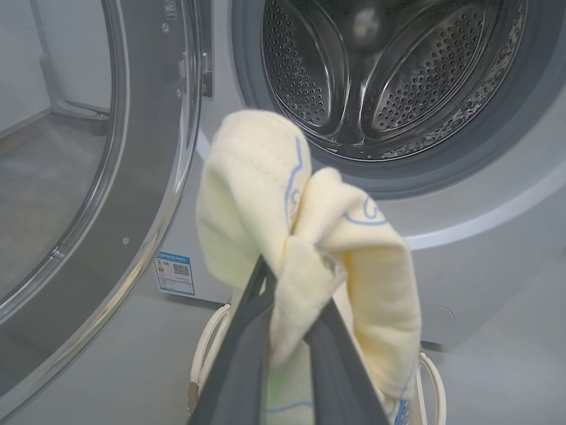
Between the spot at pixel column 540, row 67 and the spot at pixel column 357, row 17, which is at greater depth? Reply in plain English.

Farther: the spot at pixel column 357, row 17

please estimate depth for the spot at pixel column 563, row 222
In centimetres, please. Reply in plain English.

Somewhere near 34.3 cm.

Camera-wise, the spot at pixel column 378, row 65 or the spot at pixel column 504, row 111, which is closer? Reply in plain English.

That's the spot at pixel column 504, row 111.

How far from the camera would you say the spot at pixel column 463, row 355 is? In centimetres, please. Reply in plain English.

Approximately 58.8 cm.

Is the spot at pixel column 469, row 254 less than 60 cm away from where the picture was taken? Yes or no?

yes

